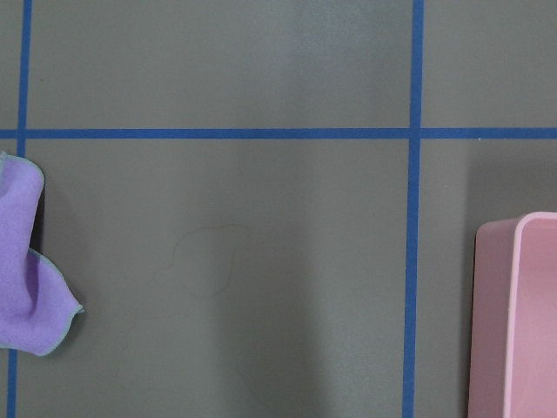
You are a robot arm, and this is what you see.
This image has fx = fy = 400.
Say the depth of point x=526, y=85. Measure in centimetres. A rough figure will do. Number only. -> 36
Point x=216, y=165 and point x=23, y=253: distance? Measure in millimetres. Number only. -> 204
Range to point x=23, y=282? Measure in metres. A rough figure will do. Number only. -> 0.39
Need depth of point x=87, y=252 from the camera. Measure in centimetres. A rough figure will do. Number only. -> 41
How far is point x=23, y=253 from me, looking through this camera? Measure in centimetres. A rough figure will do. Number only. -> 39
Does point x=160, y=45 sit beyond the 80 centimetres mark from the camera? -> no
